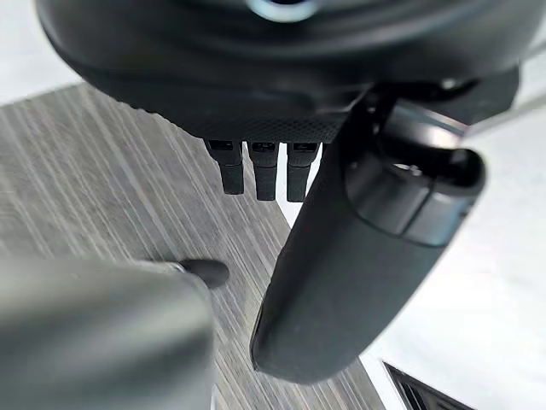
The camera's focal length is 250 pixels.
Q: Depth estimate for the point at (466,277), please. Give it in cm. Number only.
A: 28.9
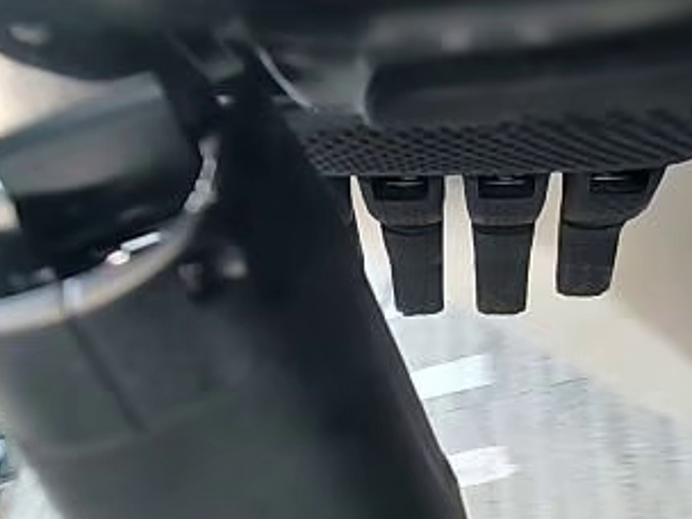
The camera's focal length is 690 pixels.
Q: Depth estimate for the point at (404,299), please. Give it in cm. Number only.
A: 15.5
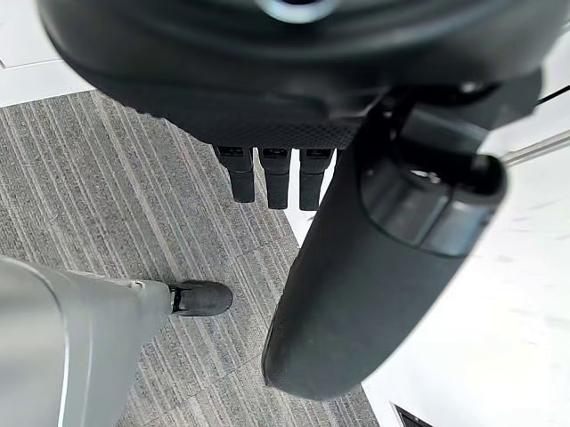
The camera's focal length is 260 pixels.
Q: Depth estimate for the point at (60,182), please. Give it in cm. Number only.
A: 50.1
